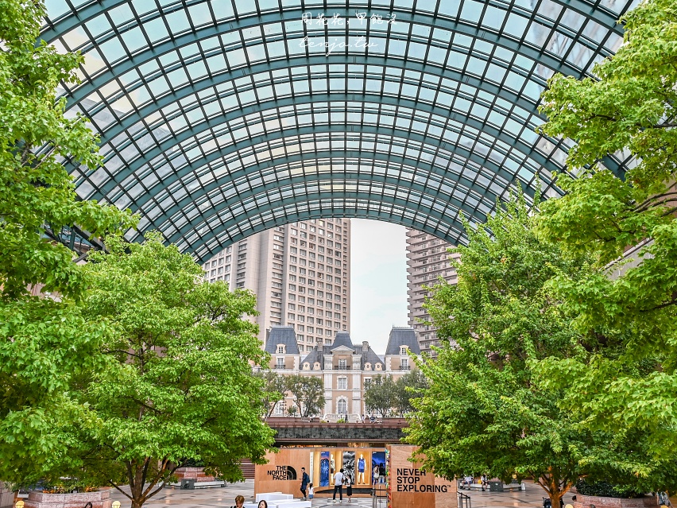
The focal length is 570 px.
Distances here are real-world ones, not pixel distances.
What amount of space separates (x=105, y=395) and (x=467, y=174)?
35021 millimetres

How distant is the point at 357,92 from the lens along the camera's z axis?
39.1 m

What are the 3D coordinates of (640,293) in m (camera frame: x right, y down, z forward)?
(4.39, 0.58, 8.27)

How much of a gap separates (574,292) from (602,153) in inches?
89.4

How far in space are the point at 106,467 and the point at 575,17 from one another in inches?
1067

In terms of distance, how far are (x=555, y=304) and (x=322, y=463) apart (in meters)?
22.4

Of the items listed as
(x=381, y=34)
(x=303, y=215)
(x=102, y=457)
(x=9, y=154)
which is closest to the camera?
(x=9, y=154)

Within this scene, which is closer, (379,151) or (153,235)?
(153,235)

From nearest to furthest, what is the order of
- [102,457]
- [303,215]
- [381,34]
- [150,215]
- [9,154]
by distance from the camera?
[9,154]
[102,457]
[381,34]
[150,215]
[303,215]

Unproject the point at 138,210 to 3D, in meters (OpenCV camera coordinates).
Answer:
(-14.76, -3.24, 42.60)

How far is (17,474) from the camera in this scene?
29.2 ft

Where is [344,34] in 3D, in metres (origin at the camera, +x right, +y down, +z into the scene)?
(0.35, -12.67, 33.07)

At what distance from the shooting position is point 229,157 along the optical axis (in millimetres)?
44498

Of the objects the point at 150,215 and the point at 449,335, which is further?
the point at 150,215

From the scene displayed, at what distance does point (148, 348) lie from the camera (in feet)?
61.6

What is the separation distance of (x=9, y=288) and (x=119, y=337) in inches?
316

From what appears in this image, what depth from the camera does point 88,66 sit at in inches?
1167

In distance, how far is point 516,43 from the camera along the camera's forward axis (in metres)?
30.2

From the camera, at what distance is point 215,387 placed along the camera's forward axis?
658 inches

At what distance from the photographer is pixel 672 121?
9.66 meters

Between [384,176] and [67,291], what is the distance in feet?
143

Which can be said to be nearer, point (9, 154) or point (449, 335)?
point (9, 154)

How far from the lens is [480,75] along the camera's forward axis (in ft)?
112
